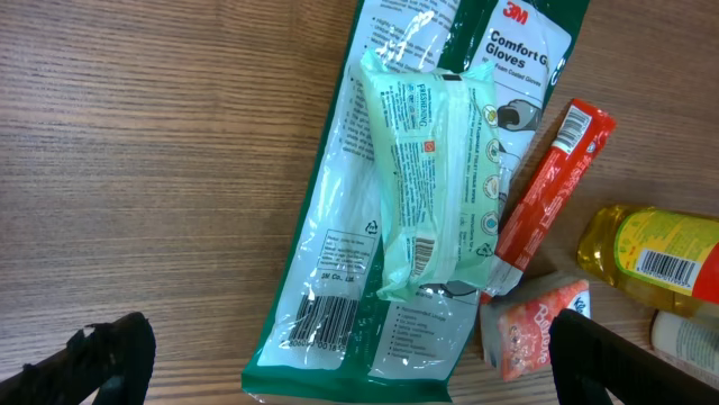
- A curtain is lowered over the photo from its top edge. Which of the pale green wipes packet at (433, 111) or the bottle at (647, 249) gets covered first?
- The pale green wipes packet.
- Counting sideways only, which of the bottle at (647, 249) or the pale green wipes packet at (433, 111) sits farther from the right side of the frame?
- The pale green wipes packet.
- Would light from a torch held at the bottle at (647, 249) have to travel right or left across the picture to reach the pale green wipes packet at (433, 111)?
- Left.
